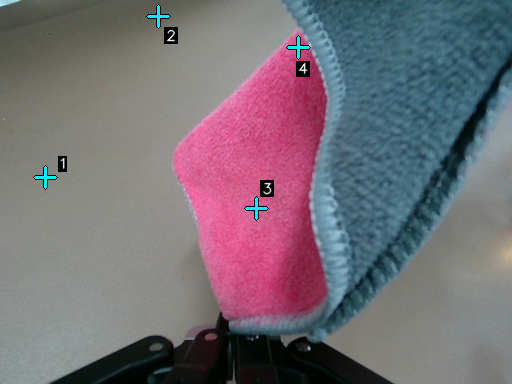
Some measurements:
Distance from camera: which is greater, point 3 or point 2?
Point 2.
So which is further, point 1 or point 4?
Point 1.
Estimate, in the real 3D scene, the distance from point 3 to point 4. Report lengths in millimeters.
Approx. 69 millimetres.
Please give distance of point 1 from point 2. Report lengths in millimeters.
Approx. 352 millimetres.
